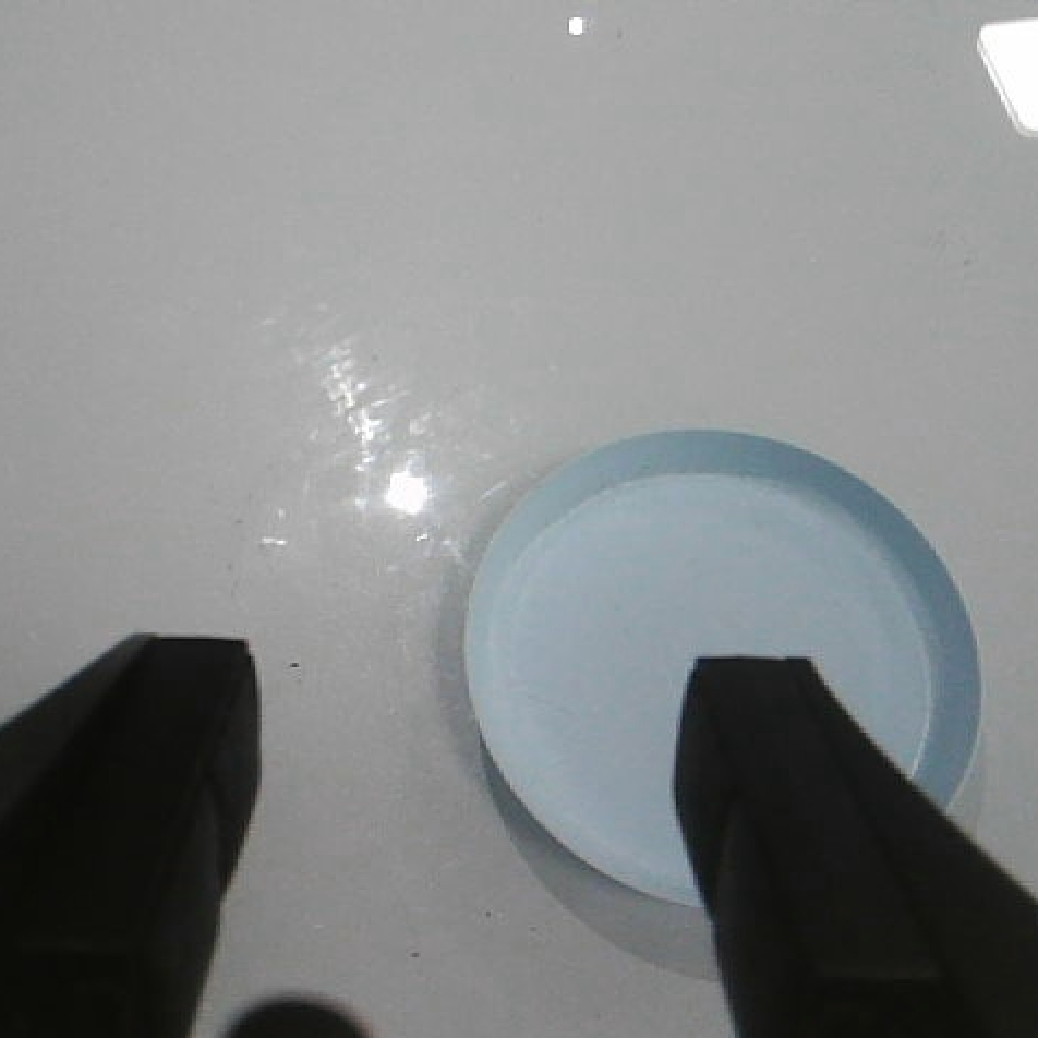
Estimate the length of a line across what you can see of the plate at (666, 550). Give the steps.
True size ≈ 18.5 cm
Edge pixels: (487, 741), (938, 560)
Size in pixels = √((938 − 487)² + (741 − 560)²) = 486 px
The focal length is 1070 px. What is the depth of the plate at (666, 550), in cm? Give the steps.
Depth = focal length × true size / size in pixels = 1070 × 18.5 / 486 = 40.7 cm
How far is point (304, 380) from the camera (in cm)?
48.6
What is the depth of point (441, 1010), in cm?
35.5
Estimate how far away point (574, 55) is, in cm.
58.4
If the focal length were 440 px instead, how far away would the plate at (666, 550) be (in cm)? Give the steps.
Depth = focal length × true size / size in pixels = 440 × 18.5 / 486 = 16.7 cm
